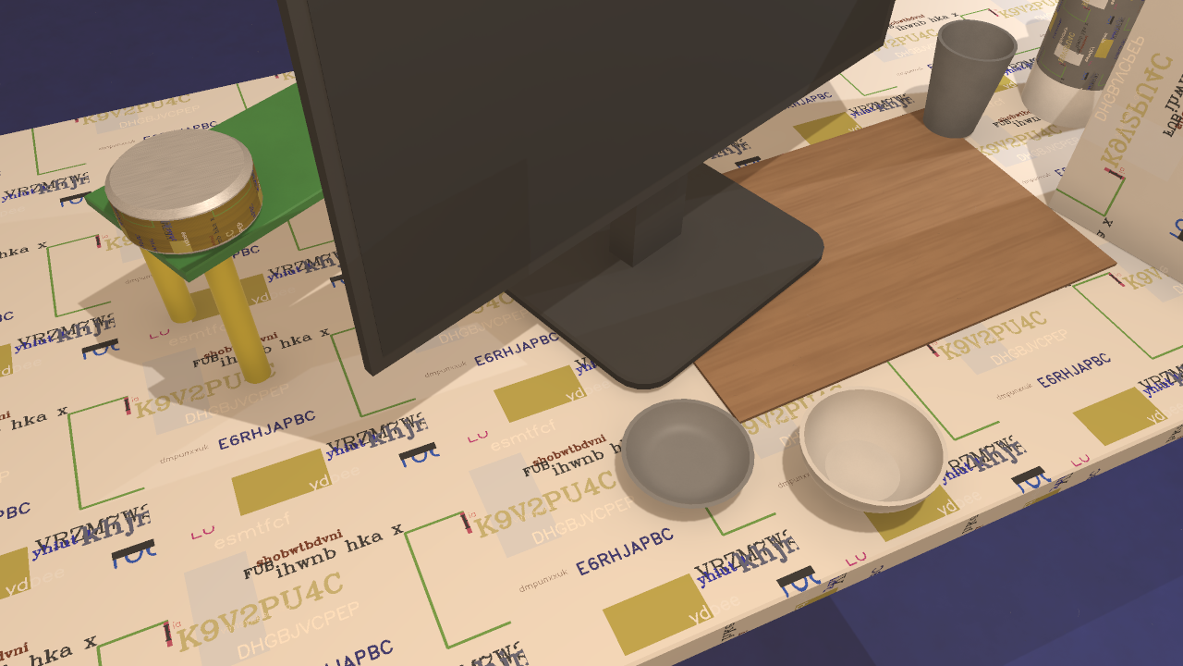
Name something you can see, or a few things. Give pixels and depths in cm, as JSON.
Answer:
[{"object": "can", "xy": [184, 191], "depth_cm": 56.9}]

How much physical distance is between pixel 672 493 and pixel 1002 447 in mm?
226

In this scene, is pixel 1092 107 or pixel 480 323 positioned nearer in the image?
pixel 480 323

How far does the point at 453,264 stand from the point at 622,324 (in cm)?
17.4

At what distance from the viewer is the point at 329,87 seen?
433 mm

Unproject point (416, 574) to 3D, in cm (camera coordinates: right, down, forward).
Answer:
(-10.4, 14.3, 58.0)

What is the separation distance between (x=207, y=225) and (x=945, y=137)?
2.067ft

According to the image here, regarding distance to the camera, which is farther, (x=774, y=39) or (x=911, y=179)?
(x=911, y=179)

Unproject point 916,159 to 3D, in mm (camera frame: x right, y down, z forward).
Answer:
(283, -151, 852)

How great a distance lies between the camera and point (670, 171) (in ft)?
2.241

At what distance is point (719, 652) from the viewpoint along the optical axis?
127.9cm

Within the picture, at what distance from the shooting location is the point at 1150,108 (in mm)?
712

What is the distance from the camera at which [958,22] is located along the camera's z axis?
846mm

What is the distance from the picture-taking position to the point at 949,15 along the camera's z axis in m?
1.022

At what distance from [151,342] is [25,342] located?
8.8cm

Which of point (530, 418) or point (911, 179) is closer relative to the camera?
point (530, 418)

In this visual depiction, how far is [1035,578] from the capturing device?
4.459 ft

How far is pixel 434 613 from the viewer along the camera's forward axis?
564 mm
